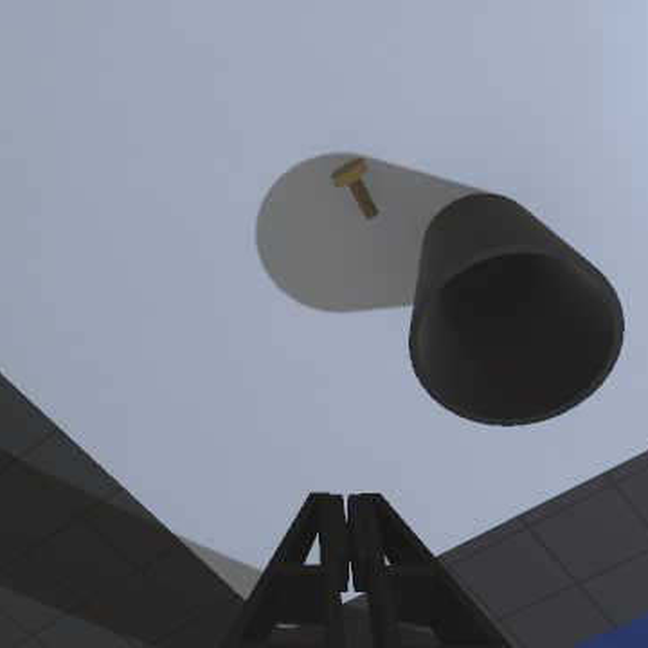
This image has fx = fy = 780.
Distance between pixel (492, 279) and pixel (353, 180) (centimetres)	7.4
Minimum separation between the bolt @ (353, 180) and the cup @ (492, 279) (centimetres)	2.1
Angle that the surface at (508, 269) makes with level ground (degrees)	0
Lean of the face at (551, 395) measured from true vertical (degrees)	8
